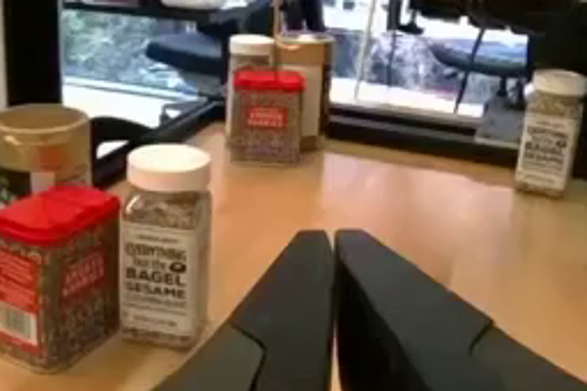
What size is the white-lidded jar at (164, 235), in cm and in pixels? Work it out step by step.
True size ≈ 11.2 cm
Edges: (161, 343), (168, 145)
Apparent size = sqrt((168 - 161)^2 + (343 - 145)^2) = 198 px
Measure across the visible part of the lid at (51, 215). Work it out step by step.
True size ≈ 6.3 cm
Edges: (0, 234), (109, 195)
Apparent size = sqrt((109 - 0)^2 + (234 - 195)^2) = 116 px
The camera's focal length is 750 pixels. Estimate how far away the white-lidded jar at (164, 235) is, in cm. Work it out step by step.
Distance = focal length * true size / apparent size = 750 * 11.2 / 198 = 42.4 cm
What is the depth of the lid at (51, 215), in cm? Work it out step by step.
Distance = focal length * true size / apparent size = 750 * 6.3 / 116 = 40.7 cm
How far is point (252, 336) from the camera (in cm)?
7.2
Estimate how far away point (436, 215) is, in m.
0.611
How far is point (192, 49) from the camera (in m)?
2.985
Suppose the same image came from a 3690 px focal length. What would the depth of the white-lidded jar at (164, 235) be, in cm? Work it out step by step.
Distance = focal length * true size / apparent size = 3690 * 11.2 / 198 = 208.7 cm
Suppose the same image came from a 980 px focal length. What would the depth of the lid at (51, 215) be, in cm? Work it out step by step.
Distance = focal length * true size / apparent size = 980 * 6.3 / 116 = 53.2 cm
